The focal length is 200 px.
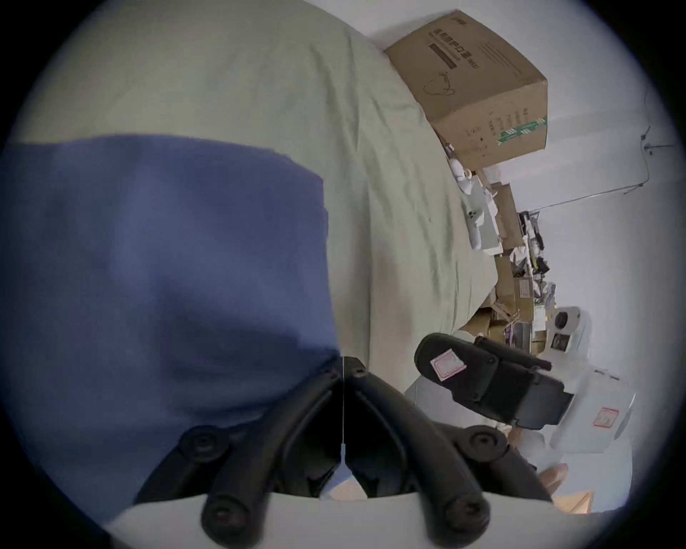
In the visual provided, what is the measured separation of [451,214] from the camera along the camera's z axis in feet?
1.186

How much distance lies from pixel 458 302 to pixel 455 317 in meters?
0.032

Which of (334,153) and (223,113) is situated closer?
(223,113)

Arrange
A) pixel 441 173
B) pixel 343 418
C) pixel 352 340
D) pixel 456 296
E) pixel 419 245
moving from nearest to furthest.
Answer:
pixel 343 418, pixel 352 340, pixel 419 245, pixel 456 296, pixel 441 173

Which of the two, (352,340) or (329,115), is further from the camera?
(329,115)

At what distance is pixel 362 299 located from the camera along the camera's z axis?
14.6 cm

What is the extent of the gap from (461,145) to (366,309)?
0.877m

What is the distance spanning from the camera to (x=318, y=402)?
0.071 meters

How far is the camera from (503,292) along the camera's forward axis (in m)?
1.124

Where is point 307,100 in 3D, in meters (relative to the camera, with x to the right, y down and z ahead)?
(-0.034, -0.162, 0.141)

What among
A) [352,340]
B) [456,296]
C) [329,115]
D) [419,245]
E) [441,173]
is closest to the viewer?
[352,340]

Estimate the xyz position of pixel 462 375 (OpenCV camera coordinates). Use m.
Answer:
(0.078, 0.066, 0.109)

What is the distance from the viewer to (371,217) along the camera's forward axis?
16.9 cm

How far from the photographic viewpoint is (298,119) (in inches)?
5.17

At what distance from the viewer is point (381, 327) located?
6.13 inches

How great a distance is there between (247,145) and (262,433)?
144 millimetres

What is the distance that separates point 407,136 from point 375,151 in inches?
6.41

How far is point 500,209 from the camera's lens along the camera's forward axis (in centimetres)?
115.8

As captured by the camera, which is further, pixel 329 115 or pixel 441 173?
pixel 441 173

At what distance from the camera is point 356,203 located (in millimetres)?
158

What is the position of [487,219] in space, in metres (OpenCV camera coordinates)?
(0.479, -0.185, 0.554)

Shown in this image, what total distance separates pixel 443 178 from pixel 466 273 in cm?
21.9

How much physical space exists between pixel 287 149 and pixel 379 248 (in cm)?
10.6
